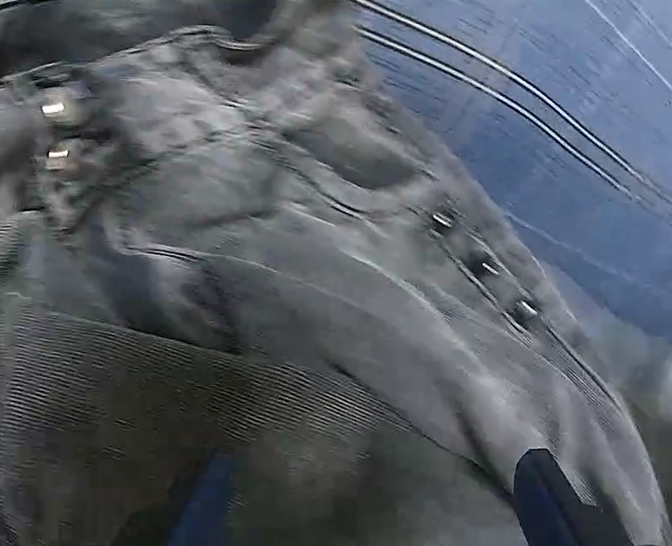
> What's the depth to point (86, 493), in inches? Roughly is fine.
around 5 in
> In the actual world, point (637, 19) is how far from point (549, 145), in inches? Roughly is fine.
around 4 in
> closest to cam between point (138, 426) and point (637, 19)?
point (138, 426)
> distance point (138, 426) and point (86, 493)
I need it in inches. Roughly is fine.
around 1 in
